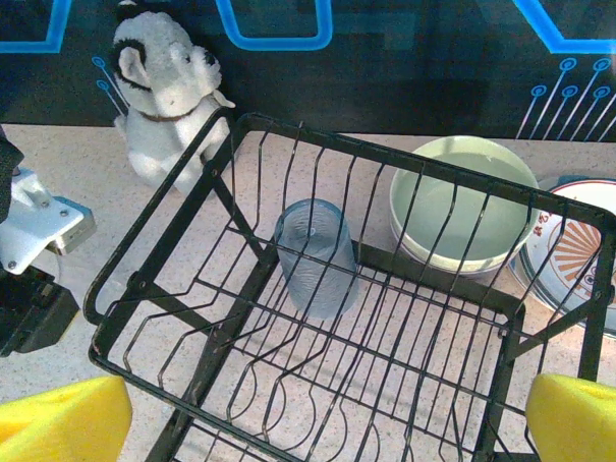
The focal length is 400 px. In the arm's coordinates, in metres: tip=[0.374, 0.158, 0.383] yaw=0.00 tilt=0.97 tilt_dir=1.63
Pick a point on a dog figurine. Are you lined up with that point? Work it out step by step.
Dog figurine: at (162, 82)
Going straight down, the gripper lands at: (357, 451)
Gap right in the image: about -0.193 m
Gap up in the image: about 0.358 m
Image right, in the arm's axes = (cos(yaw), sin(yaw)) = (cos(0.00), sin(0.00)) = (1.000, 0.000)
Image up, in the arm's axes = (-sin(yaw), cos(yaw)) = (0.000, 1.000)
Move = gap right * image right + gap up * image up = -0.193 * (1.000, 0.000) + 0.358 * (0.000, 1.000) = (-0.193, 0.358) m
Target = tip + move = (0.374, 0.158) + (-0.193, 0.358) = (0.181, 0.516) m
Length of the move = sqrt((-0.193)^2 + 0.358^2) = 0.407 m
Lined up (within 0.02 m)? 0.407 >= 0.02, so no
